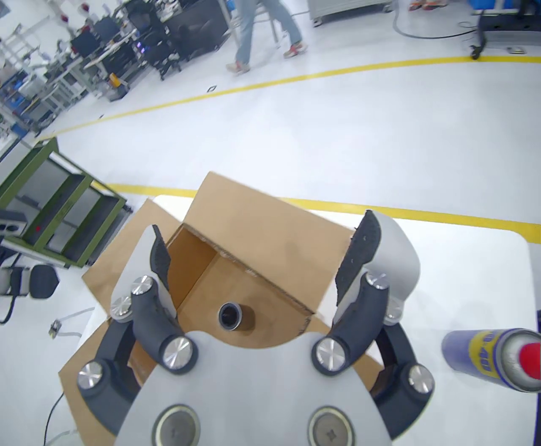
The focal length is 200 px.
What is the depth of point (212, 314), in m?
0.457
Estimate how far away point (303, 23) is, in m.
2.848
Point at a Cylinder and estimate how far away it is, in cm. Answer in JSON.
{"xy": [235, 316], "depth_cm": 39.7}
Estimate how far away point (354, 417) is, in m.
0.045
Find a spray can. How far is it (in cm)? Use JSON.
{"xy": [472, 349], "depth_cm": 23.2}
